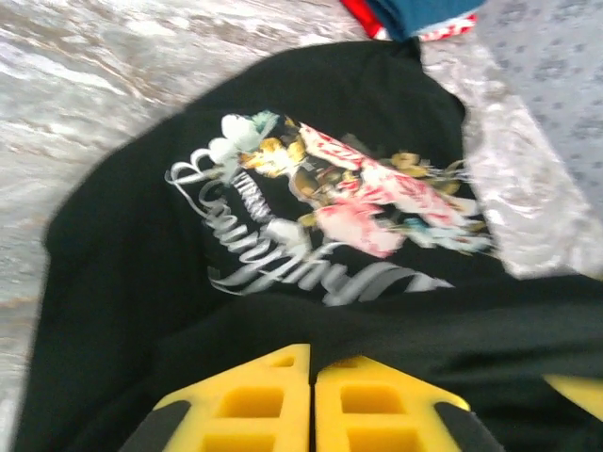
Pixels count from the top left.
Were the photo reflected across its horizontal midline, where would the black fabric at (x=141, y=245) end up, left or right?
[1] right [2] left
2
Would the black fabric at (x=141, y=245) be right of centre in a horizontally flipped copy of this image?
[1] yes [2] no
1
